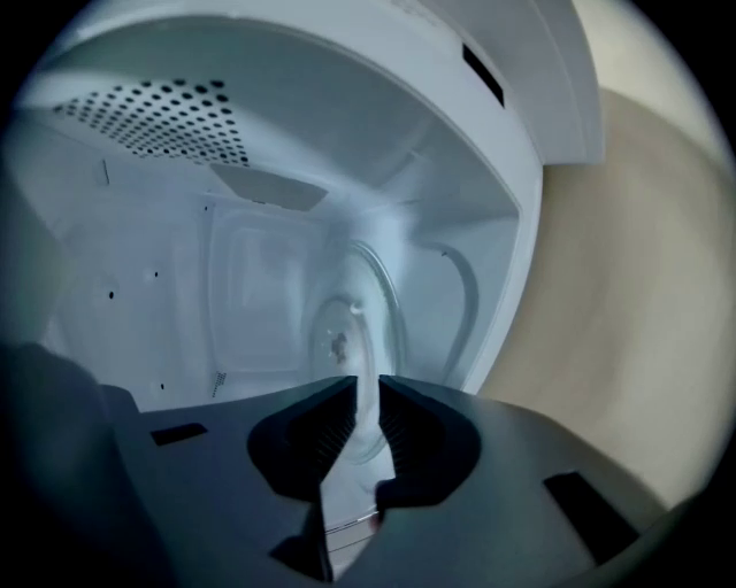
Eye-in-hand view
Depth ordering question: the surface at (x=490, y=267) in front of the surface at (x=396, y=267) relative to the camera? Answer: Yep
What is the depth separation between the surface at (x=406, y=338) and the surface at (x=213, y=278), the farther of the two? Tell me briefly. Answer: 98 millimeters more distance.
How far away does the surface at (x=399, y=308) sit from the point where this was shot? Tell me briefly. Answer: 123 millimeters from the camera.
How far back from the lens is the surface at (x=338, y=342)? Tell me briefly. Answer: 202 millimeters.
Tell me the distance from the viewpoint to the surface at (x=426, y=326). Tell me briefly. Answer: That's 98 millimeters.
